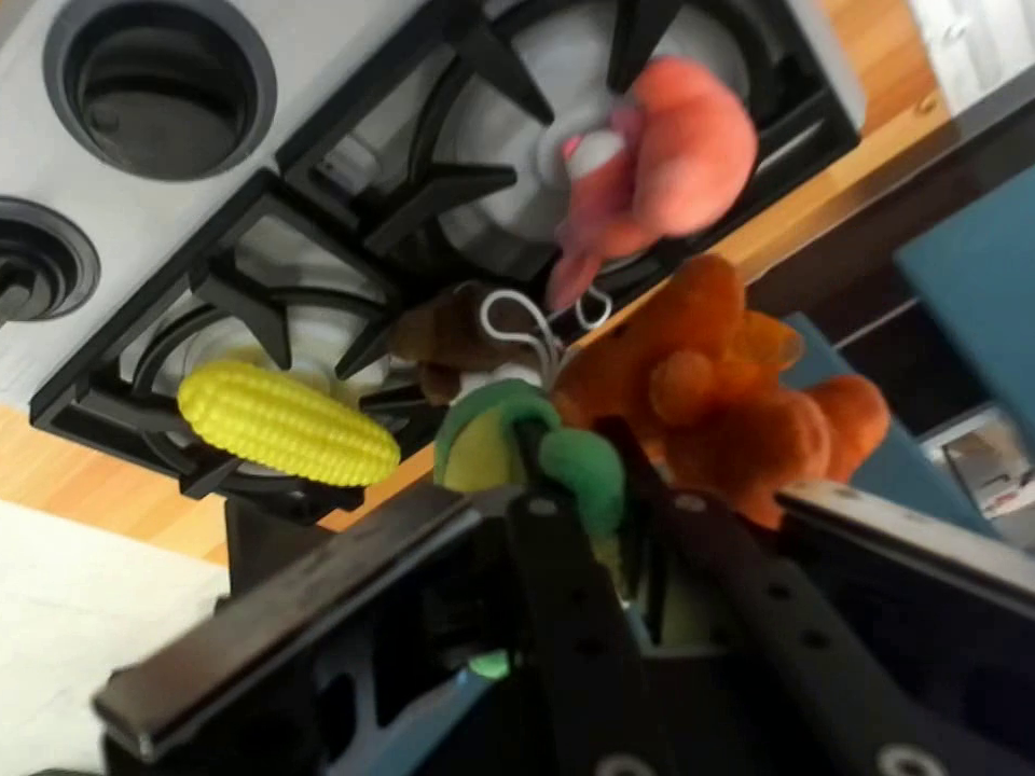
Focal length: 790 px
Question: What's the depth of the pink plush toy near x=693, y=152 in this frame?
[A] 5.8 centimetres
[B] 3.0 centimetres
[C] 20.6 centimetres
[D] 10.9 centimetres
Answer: C

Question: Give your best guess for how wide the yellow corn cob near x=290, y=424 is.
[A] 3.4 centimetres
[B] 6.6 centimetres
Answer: A

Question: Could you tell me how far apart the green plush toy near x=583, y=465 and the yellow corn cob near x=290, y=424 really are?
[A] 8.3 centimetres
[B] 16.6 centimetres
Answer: B

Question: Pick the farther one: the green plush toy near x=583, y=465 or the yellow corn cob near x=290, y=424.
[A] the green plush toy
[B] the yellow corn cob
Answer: B

